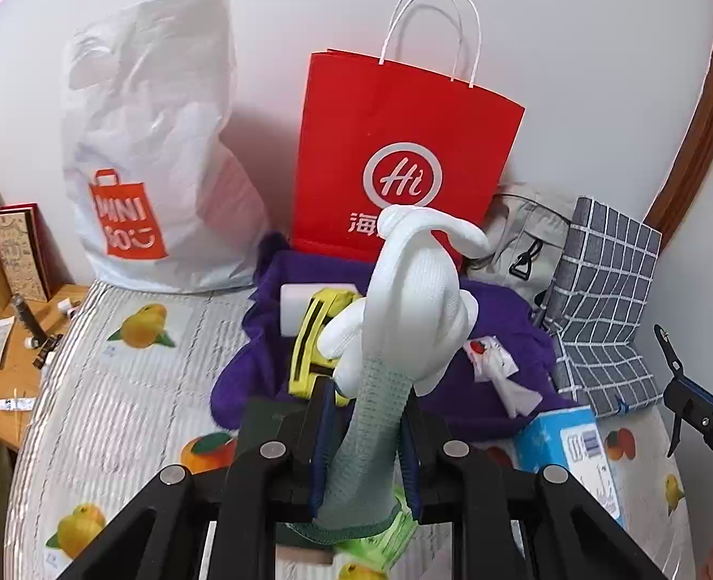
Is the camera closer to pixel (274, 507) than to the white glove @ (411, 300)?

yes

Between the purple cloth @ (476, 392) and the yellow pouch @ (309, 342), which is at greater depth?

the purple cloth

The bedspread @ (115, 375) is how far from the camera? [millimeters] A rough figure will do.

approx. 273 mm

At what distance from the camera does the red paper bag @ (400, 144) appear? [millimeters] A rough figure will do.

approx. 313 mm

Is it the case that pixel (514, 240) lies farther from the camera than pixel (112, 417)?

yes

